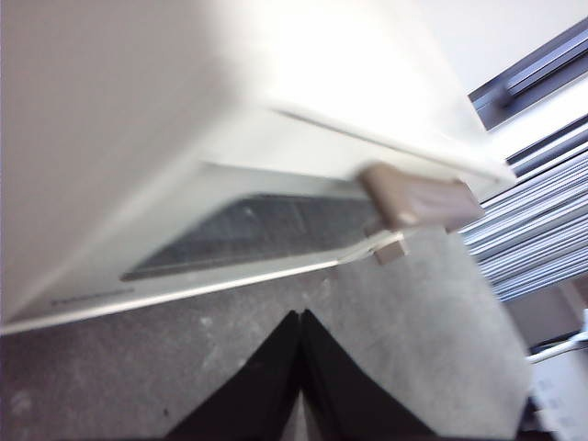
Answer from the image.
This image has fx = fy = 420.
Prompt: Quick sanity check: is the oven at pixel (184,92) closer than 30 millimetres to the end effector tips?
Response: no

